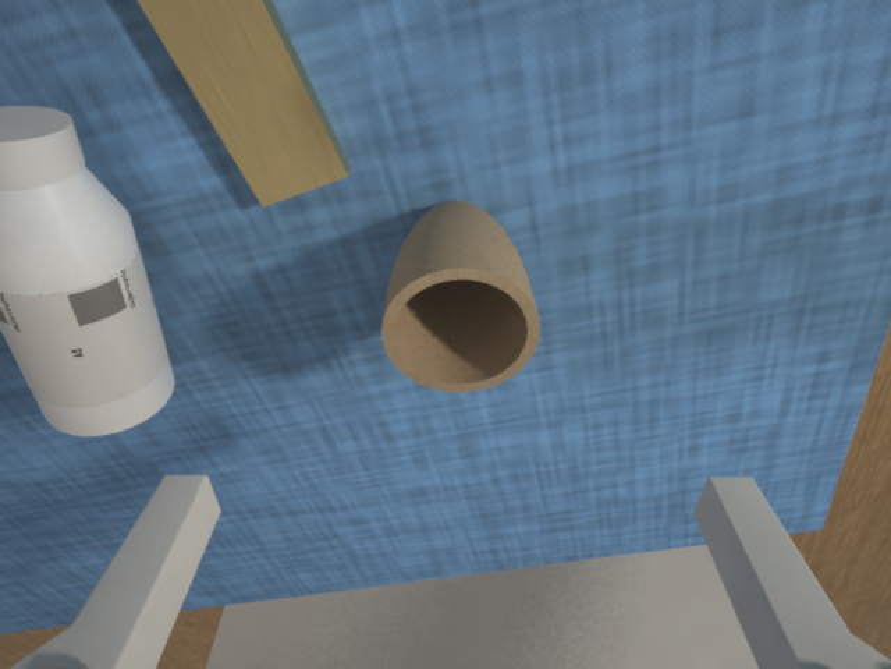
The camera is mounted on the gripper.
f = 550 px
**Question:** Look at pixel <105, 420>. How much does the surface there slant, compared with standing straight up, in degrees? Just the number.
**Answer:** 67

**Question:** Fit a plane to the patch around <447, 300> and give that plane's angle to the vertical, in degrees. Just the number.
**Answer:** 12

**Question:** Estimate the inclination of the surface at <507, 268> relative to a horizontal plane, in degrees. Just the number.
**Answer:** 89

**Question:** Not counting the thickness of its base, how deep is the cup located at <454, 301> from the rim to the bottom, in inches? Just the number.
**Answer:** 2.2

